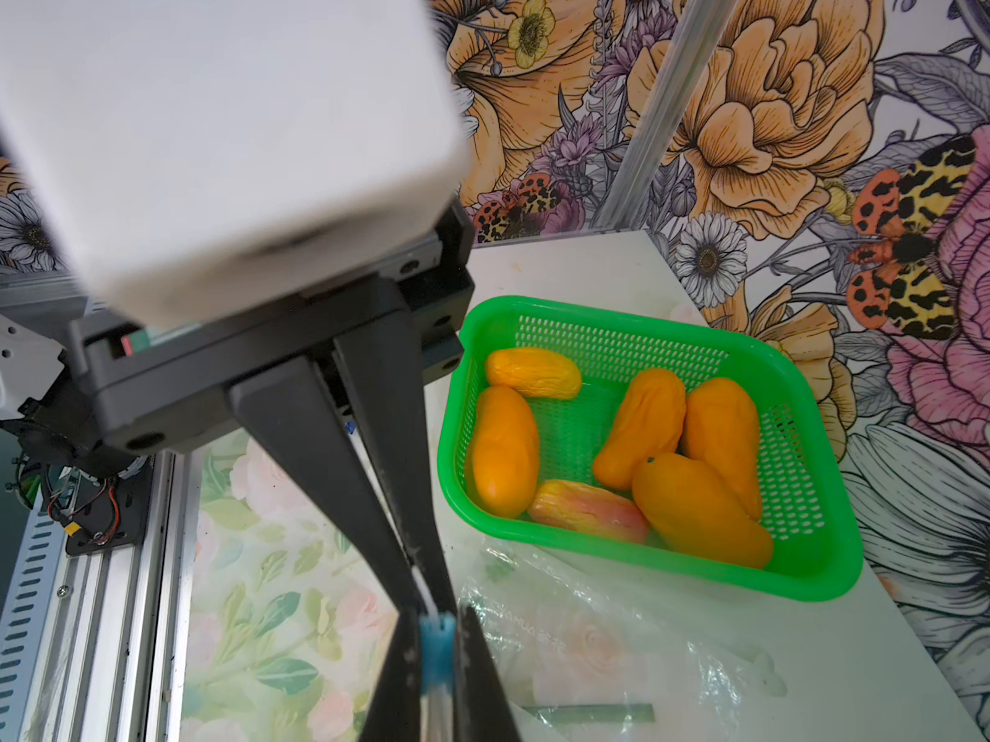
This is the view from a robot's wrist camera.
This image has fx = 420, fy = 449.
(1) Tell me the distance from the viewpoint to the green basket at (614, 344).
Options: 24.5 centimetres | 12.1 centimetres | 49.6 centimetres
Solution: 49.6 centimetres
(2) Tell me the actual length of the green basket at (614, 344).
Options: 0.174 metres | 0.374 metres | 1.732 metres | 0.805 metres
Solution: 0.374 metres
